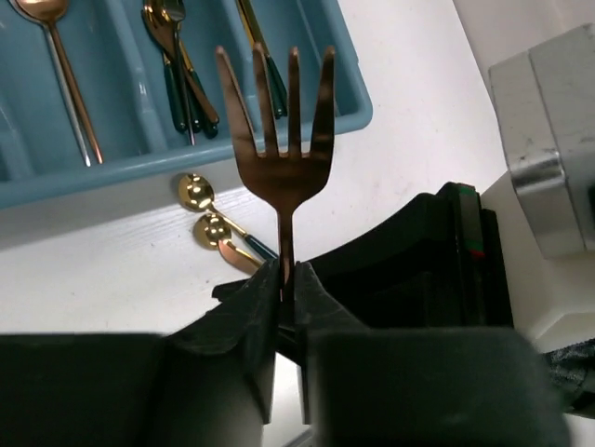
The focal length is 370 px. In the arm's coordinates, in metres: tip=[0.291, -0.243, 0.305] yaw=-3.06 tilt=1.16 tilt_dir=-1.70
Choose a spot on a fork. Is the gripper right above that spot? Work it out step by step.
Fork: pixel (285, 179)
Going straight down, the gripper lands at: (285, 268)
Offset right in the picture ≈ -0.015 m
Offset up in the picture ≈ 0.025 m
Picture right, in the arm's axes = (cos(yaw), sin(yaw)) = (cos(-3.06), sin(-3.06)) = (-0.997, -0.082)
Picture up, in the arm's axes = (-sin(yaw), cos(yaw)) = (0.082, -0.997)
Move = offset right × picture right + offset up × picture up = -0.015 × (-0.997, -0.082) + 0.025 × (0.082, -0.997) = (0.017, -0.024) m
Target = tip + move = (0.291, -0.243) + (0.017, -0.024) = (0.308, -0.267) m
Length of the move = √(0.017² + (-0.024)²) = 0.029 m
Lined up (within 0.02 m)? 0.029 ≥ 0.02, so no
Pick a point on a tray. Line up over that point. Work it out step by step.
Tray: pixel (114, 56)
Going straight down, the gripper lands at: (285, 268)
Offset right in the picture ≈ -0.090 m
Offset up in the picture ≈ 0.237 m
Picture right, in the arm's axes = (cos(yaw), sin(yaw)) = (cos(-3.06), sin(-3.06)) = (-0.997, -0.082)
Picture up, in the arm's axes = (-sin(yaw), cos(yaw)) = (0.082, -0.997)
Move = offset right × picture right + offset up × picture up = -0.090 × (-0.997, -0.082) + 0.237 × (0.082, -0.997) = (0.109, -0.229) m
Target = tip + move = (0.291, -0.243) + (0.109, -0.229) = (0.400, -0.472) m
Length of the move = √(0.109² + (-0.229)²) = 0.254 m
Lined up to begin with (within 0.02 m)? 0.254 ≥ 0.02, so no
